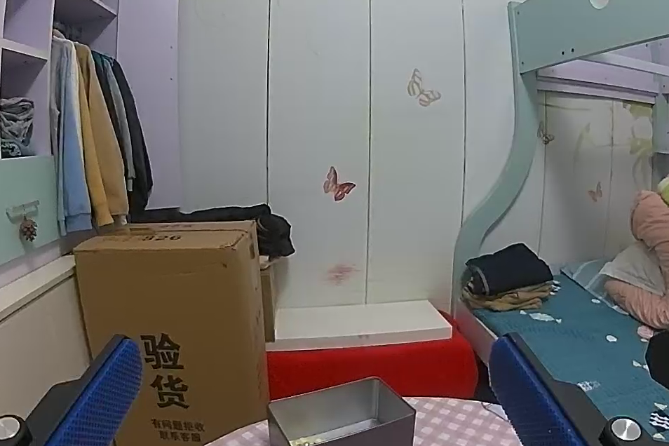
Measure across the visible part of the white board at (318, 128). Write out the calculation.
Physical size ~ 38.9 cm
Opposite edges: (268, 128), (368, 129)
Size in pixels = sqrt((368 - 268)**2 + (129 - 128)**2) = 100 px
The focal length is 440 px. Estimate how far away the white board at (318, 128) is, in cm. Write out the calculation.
Distance from the camera = focal length * physical size / size in pixels = 440 * 38.9 / 100 = 171.2 cm
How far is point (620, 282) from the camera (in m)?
1.405
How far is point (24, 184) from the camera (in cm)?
90.0
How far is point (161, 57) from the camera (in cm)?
151.2
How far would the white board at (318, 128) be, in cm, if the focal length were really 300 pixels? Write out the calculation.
Distance from the camera = focal length * physical size / size in pixels = 300 * 38.9 / 100 = 116.7 cm
